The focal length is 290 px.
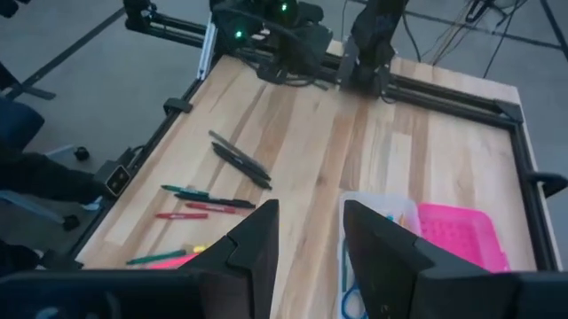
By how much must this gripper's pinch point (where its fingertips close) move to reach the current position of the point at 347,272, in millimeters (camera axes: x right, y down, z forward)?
(88, 157, 345)

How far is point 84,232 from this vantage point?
1.499ft

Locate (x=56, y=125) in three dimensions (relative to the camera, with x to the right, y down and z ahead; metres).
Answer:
(-1.284, -0.201, 1.607)

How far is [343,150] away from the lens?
60.0 cm

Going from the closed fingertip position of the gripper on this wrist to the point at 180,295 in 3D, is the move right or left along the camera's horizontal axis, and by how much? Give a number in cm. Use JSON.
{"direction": "left", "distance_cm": 2.3}

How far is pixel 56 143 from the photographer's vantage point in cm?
153.3

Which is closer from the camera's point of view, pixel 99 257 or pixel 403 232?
pixel 403 232

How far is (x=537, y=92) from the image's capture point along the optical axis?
2118mm

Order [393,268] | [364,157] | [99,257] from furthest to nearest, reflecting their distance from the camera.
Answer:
[364,157]
[99,257]
[393,268]

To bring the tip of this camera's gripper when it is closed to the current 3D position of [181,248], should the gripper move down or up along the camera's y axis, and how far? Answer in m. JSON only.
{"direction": "down", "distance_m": 0.121}

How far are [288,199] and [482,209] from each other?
37.0 cm

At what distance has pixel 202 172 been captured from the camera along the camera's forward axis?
543 mm

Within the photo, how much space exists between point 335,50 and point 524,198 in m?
0.549

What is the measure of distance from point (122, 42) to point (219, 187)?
2.093 m

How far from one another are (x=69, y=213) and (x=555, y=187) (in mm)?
1688

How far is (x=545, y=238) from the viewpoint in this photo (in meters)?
0.503

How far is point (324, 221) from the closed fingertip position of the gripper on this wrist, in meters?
0.411

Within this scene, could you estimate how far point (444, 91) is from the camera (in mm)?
706

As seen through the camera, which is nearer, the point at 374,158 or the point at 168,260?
the point at 168,260

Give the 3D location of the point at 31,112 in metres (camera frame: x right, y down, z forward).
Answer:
(-0.987, -0.188, 1.114)

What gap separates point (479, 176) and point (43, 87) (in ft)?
7.461

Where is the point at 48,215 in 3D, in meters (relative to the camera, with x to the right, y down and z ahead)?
(-1.006, 0.233, 1.216)

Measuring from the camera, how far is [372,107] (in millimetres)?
680

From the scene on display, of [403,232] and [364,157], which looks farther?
[364,157]

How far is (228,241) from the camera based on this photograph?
0.071 metres

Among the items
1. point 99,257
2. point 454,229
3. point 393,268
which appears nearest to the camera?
point 393,268

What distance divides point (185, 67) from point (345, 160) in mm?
1722
